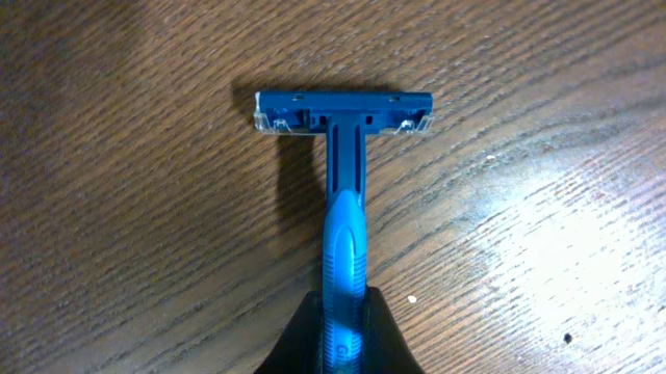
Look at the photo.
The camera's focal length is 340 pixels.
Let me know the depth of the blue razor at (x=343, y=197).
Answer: About 3.3 in
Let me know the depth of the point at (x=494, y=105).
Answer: About 3.6 in
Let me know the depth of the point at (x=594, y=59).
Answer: About 3.6 in
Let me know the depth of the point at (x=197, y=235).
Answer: About 3.8 in
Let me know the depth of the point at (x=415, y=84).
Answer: About 3.6 in
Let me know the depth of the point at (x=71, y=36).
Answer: About 3.4 in
